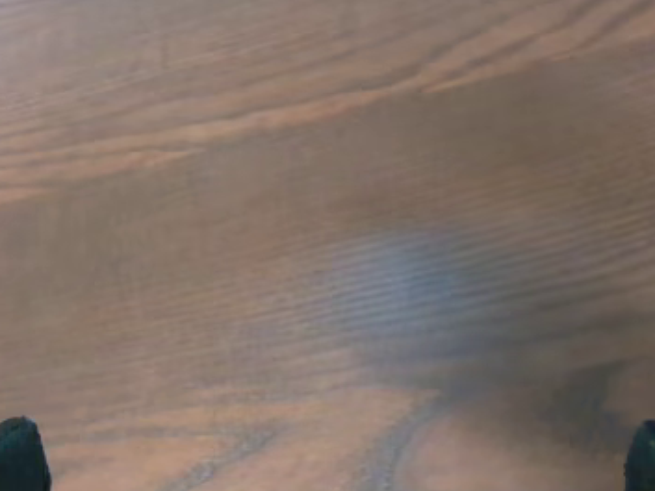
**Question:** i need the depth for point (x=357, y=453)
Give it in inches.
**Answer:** 10.6 in

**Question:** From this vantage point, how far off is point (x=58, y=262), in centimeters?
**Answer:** 35.9 cm

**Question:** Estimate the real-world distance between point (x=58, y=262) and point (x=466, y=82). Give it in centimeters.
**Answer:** 26.6 cm

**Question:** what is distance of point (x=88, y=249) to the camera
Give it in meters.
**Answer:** 0.359 m

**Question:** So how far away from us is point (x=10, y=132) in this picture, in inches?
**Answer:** 16.6 in

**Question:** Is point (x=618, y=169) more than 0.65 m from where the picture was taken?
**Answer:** no

